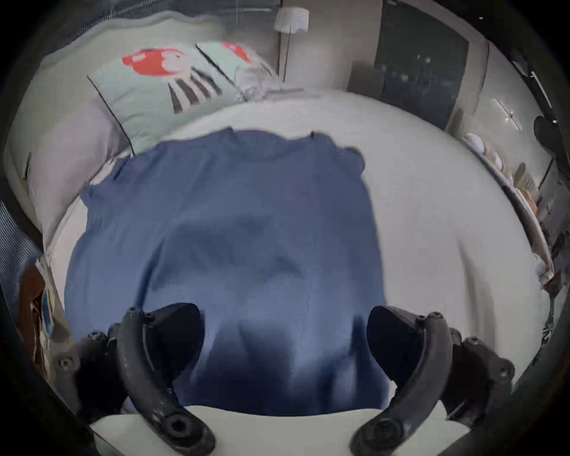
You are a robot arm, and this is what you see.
viewer distance to the point at (334, 172) - 18.0 cm
distance from the point at (358, 283) to the point at (203, 359) - 11.9 cm
estimated depth of the point at (247, 194) - 15.5 cm
viewer distance to the point at (395, 189) - 20.3 cm
true distance the point at (147, 309) to the point at (334, 172) - 22.2 cm
closest to lens, the point at (358, 283) or the point at (203, 359) - The point at (203, 359)
the point at (165, 299) distance to camera - 9.8 cm
lens-to-point at (147, 309) distance - 9.1 cm
